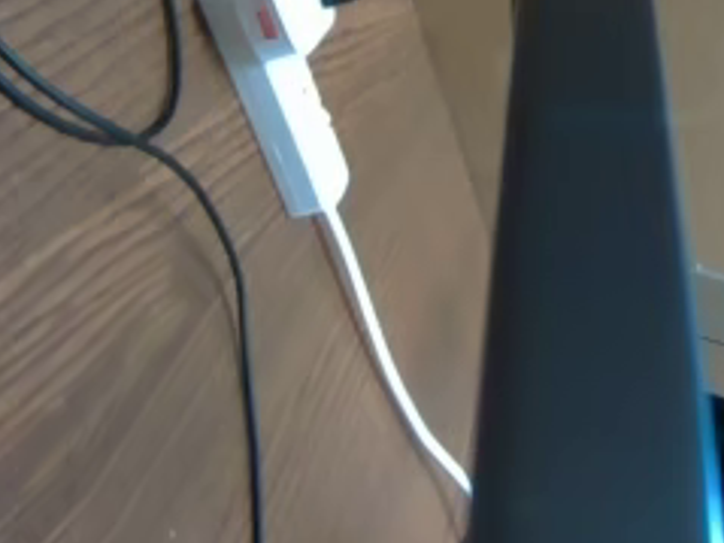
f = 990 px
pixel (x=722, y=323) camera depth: 17 centimeters
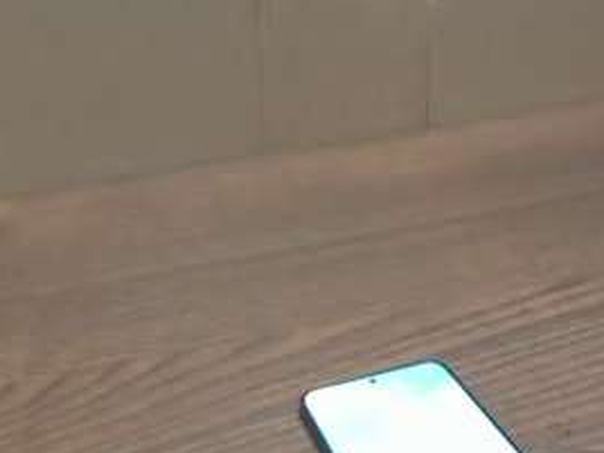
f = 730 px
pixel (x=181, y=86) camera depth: 60 centimeters
